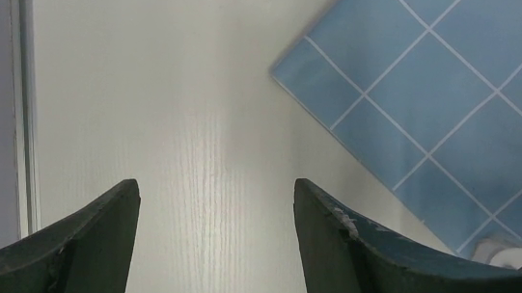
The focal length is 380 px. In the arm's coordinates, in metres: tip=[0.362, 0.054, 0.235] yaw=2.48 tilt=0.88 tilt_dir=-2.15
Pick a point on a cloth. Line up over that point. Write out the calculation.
Cloth: at (427, 98)
Spot straight below the gripper: (239, 155)
Error right in the picture ≈ 0.175 m
Error up in the picture ≈ 0.052 m
Picture right, in the arm's axes = (cos(yaw), sin(yaw)) = (cos(2.48), sin(2.48)) = (-0.789, 0.614)
Picture up, in the arm's axes = (-sin(yaw), cos(yaw)) = (-0.614, -0.789)
Move = error right × picture right + error up × picture up = 0.175 × (-0.789, 0.614) + 0.052 × (-0.614, -0.789) = (-0.170, 0.066) m
Goal = tip + move = (0.362, 0.054) + (-0.170, 0.066) = (0.192, 0.120) m
Length of the move = √((-0.170)² + 0.066²) = 0.182 m
Lined up before the move (within 0.02 m)? 0.182 ≥ 0.02, so no
